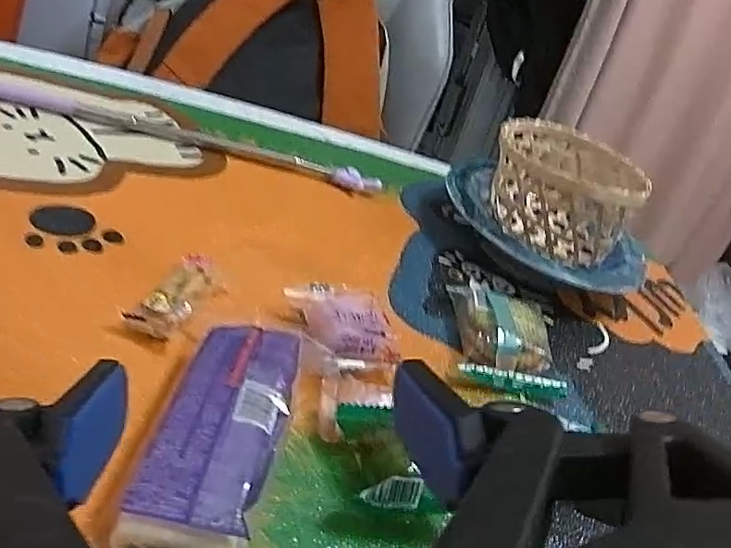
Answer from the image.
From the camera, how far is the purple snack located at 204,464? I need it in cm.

21.8 centimeters

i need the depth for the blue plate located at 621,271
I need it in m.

0.420 meters

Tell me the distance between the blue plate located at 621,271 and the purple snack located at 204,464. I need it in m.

0.332 meters

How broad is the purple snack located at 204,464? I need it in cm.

4.1 centimeters

